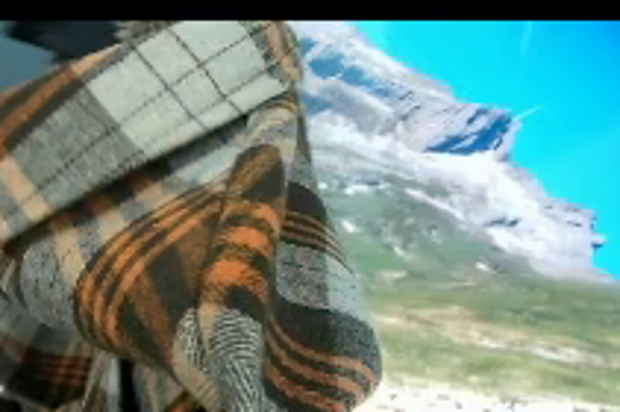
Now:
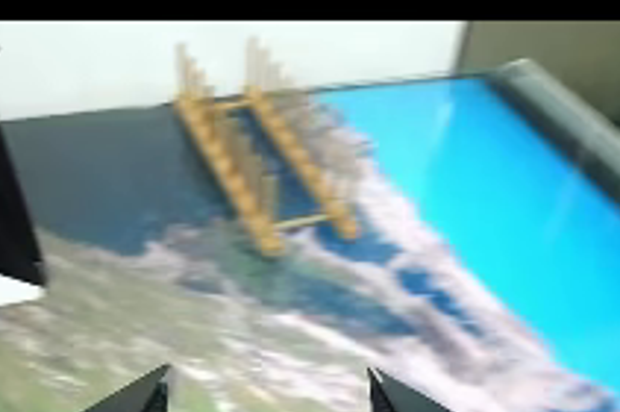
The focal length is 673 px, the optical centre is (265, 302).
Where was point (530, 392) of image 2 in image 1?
[438, 131]
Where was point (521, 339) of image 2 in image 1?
[428, 93]
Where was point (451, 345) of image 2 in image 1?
[363, 113]
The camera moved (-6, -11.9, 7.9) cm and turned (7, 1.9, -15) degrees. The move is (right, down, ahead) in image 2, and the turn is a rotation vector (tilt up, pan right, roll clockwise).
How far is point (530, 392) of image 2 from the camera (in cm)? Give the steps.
Same point in image 1: (438, 131)
Lens distortion: small
Without the rotation = (438, 131) rotated by (-7, -1.9, 15) degrees = (438, 262)
Parallax in y = 262 - 392 = -130 px
Pixels from centre = 262 - 302 = -40 px
Depth = (focal length * move down - pixels from centre * move ahead) / parallax = (673 * (-11.9) - (-40) * 7.9) / (-130) = (-8008.7 - (-316)) / (-130) = -7692.7 / (-130) = 59.2 cm
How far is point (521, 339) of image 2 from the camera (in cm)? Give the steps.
Same point in image 1: (428, 93)
Lens distortion: small
Without the rotation = (428, 93) rotated by (-7, -1.9, 15) degrees = (437, 225)
Parallax in y = 225 - 339 = -114 px
Pixels from centre = 225 - 302 = -77 px
Depth = (focal length * move down - pixels from centre * move ahead) / parallax = (673 * (-11.9) - (-77) * 7.9) / (-114) = (-8008.7 - (-608.3)) / (-114) = -7400.4 / (-114) = 64.9 cm
